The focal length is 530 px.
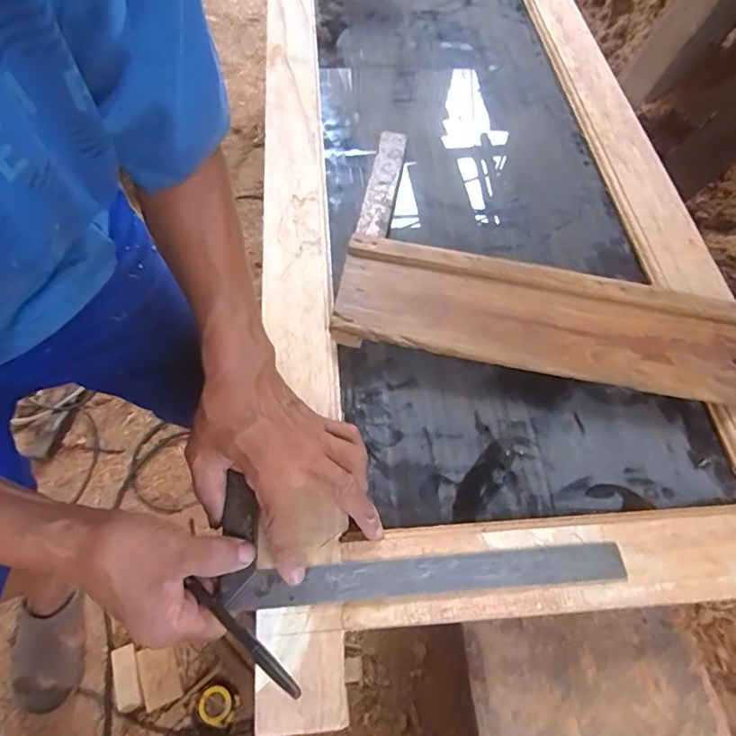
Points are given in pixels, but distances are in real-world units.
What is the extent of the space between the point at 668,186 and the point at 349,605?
582mm

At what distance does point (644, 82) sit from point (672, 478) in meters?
0.94

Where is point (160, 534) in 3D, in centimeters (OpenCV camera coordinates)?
(-13.9, 11.1, 35.6)

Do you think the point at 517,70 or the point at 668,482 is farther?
the point at 517,70

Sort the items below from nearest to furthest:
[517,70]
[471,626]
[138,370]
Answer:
[471,626]
[138,370]
[517,70]

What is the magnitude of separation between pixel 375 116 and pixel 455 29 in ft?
0.81

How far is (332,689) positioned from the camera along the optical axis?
362 millimetres

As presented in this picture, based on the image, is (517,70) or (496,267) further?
(517,70)

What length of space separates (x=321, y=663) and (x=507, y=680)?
0.466ft

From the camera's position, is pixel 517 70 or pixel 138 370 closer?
pixel 138 370

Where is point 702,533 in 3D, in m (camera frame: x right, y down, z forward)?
(0.266, 0.131, 0.423)

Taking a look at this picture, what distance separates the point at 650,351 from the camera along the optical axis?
0.50 metres

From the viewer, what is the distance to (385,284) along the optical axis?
51.9 cm

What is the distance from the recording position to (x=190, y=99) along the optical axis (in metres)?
0.36

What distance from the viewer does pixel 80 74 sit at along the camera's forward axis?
0.931ft

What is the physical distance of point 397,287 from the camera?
51.9 centimetres

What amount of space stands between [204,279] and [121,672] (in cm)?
82.2

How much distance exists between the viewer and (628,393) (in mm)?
501

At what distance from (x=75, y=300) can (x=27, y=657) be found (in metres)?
0.75

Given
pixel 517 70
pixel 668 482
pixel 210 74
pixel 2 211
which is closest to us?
pixel 2 211

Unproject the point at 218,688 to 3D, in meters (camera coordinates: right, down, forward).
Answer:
(-0.254, 0.545, 0.904)

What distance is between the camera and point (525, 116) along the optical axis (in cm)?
72.0

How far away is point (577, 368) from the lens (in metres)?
0.49
